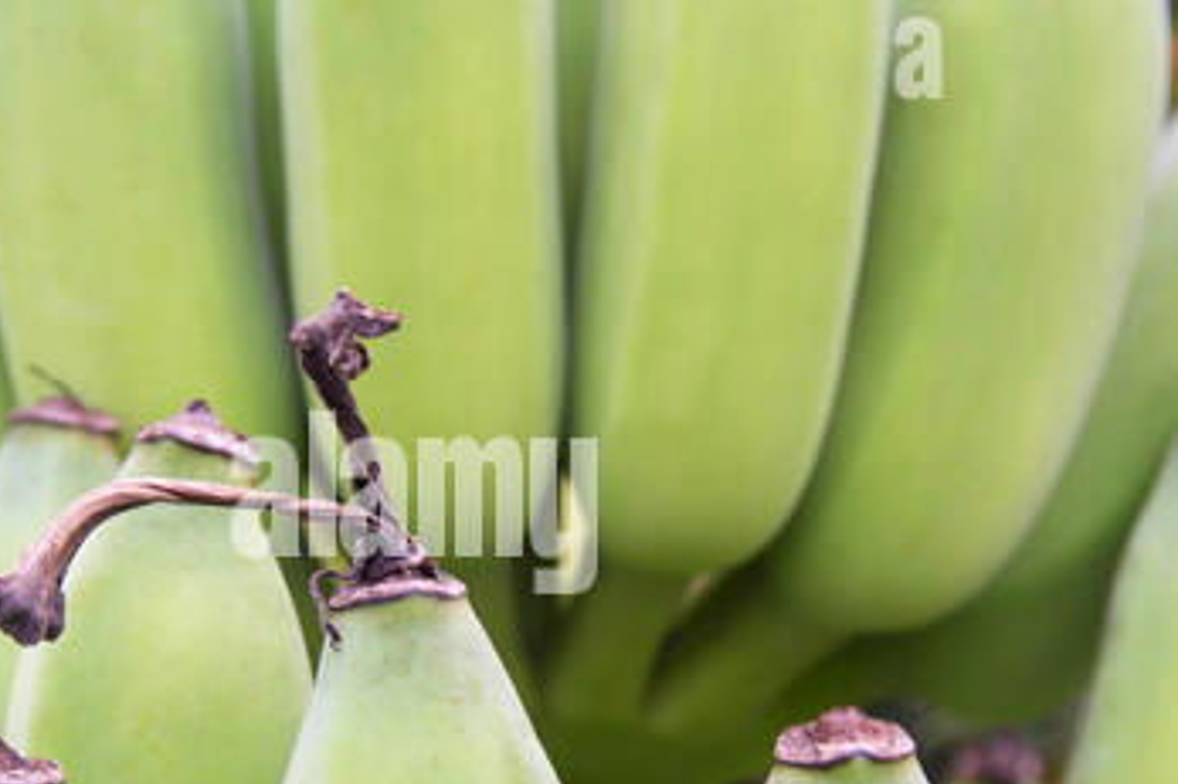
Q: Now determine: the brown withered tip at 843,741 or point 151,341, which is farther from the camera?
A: Point 151,341.
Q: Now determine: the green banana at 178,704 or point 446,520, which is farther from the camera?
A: Point 446,520.
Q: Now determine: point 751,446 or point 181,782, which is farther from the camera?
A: Point 751,446.
